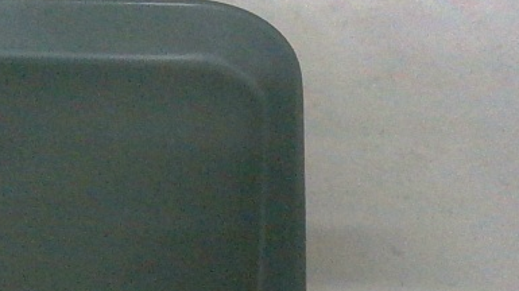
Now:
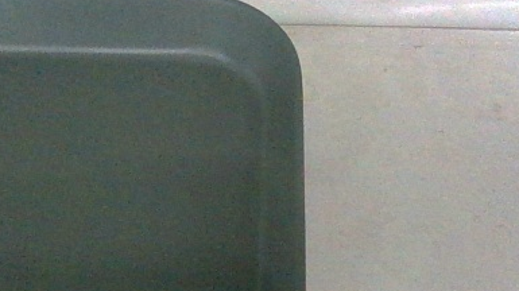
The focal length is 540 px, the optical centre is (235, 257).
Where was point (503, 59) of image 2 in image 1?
out of view
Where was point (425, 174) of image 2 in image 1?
[479, 95]
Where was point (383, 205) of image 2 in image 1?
[429, 130]
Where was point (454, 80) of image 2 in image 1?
out of view
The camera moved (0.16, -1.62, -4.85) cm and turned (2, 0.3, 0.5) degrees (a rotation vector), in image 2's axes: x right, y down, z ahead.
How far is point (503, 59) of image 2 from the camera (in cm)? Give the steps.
Match in image 1: out of view, so can't triangulate
Depth by eye ≈ 29.8 cm
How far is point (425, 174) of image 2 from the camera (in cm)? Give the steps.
Match in image 1: (479, 95)
Lens distortion: small
Without the rotation = (479, 95) rotated by (-2, -0.3, -0.5) degrees = (472, 114)
Parallax in y = 114 - 174 = -60 px
Pixels from centre = 114 - 257 = -143 px
Depth = (focal length · move down - pixels from centre · move ahead) / parallax = (540 · (-1.62) - (-143) · (-4.85)) / (-60) = (-874.8 - 693.55) / (-60) = -1568.35 / (-60) = 26.1 cm
